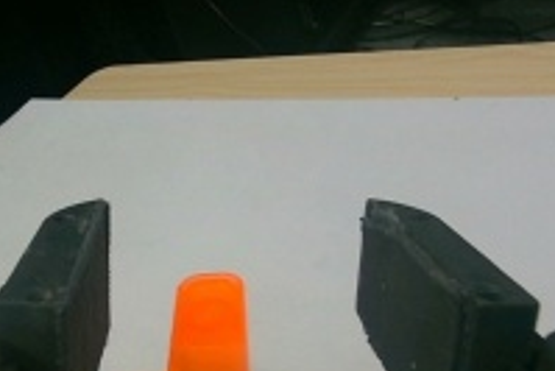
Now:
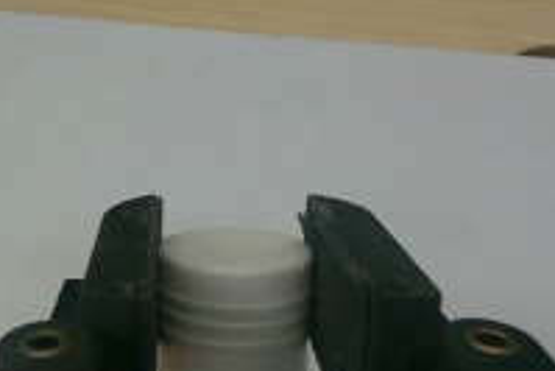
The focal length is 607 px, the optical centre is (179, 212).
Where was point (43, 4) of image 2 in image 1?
[206, 95]
